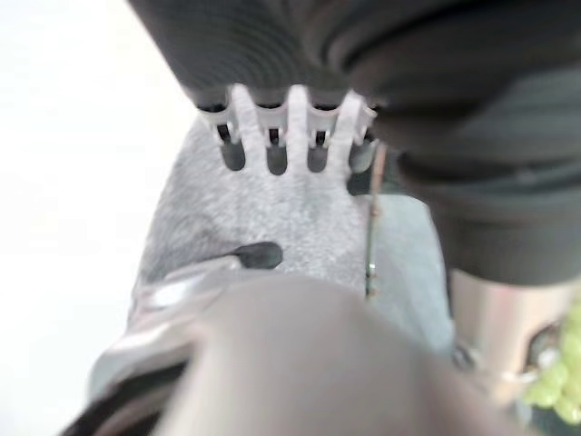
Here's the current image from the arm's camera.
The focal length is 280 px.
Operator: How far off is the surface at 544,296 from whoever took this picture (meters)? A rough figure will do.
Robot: Depth: 0.12 m.
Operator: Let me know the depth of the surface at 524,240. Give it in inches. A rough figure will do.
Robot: I'd say 3 in.
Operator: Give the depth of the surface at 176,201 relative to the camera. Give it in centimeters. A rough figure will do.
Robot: Looks like 66 cm.
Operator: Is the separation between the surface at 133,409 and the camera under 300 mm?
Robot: yes
